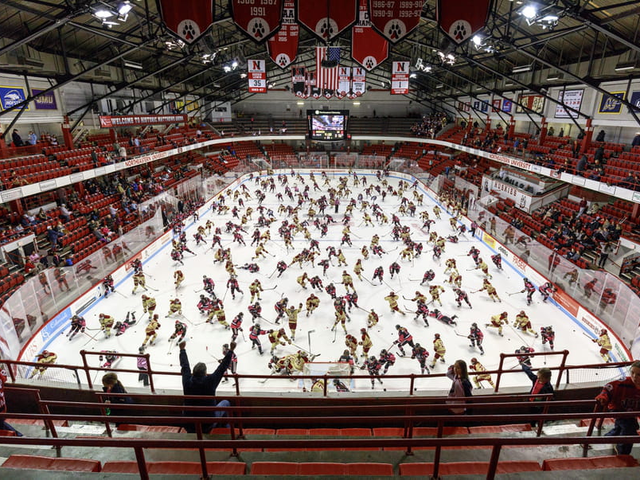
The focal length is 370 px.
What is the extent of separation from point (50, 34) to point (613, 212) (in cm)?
2892

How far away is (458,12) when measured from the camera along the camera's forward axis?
7.29 meters

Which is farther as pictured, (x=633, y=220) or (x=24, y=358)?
(x=633, y=220)

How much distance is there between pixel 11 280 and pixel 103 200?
873 centimetres

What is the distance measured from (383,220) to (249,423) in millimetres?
18178

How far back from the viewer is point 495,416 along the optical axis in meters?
2.59

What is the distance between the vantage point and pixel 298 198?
87.8ft

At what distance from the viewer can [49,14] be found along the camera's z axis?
47.3 ft

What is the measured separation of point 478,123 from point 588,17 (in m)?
27.4

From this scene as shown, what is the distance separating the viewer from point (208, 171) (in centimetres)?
3506

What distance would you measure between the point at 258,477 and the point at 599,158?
21876 millimetres

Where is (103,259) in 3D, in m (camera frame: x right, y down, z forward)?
(-8.17, 0.72, 13.91)

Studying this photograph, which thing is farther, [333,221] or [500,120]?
[500,120]

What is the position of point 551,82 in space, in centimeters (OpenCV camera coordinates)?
(1461, -995, 2298)

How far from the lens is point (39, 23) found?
1605 centimetres

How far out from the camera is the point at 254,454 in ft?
11.6

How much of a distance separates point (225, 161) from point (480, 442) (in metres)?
40.1

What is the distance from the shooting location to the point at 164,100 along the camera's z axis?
33.7 metres

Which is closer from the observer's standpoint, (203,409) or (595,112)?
(203,409)

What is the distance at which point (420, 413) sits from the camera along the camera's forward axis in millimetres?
4743

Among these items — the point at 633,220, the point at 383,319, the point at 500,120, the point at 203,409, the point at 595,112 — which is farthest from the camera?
the point at 500,120

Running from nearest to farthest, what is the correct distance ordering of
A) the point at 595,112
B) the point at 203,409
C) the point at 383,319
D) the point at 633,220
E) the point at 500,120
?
the point at 203,409 → the point at 383,319 → the point at 633,220 → the point at 595,112 → the point at 500,120

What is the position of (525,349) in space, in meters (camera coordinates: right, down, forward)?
(5.17, 2.74, 9.14)
